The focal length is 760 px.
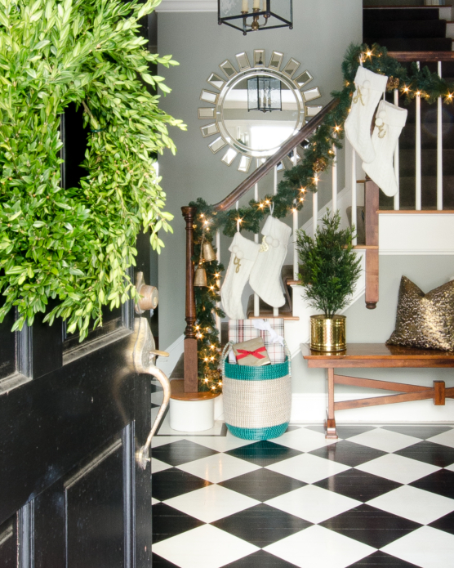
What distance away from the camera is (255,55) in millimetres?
5669

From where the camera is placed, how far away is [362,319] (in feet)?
15.4

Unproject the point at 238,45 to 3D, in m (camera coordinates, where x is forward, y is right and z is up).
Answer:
(5.68, 0.09, 1.78)

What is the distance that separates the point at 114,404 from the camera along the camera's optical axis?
1431mm

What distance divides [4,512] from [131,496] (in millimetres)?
491

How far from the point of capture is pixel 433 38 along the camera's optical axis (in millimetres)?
6216

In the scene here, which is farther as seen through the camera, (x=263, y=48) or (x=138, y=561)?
(x=263, y=48)

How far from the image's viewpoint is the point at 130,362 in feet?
4.90

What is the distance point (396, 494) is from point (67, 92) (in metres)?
2.82

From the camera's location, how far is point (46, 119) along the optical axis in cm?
98

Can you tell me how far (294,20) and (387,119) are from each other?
1916mm

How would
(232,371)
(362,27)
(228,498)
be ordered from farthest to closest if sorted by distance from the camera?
(362,27)
(232,371)
(228,498)

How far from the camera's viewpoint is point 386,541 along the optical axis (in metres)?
2.88

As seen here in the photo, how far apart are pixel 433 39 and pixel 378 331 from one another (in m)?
2.79

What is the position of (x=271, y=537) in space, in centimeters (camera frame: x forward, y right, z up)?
(296, 18, -98)

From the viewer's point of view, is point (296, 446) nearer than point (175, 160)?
Yes

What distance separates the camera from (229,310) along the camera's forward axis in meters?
4.61

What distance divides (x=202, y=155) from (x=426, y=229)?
2.06 meters

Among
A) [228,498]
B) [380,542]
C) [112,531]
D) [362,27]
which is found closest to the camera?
[112,531]

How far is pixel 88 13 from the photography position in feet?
3.51

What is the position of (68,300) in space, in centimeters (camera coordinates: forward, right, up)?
(106, -21, -2)

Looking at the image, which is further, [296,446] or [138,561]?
[296,446]

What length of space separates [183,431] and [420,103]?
7.82ft
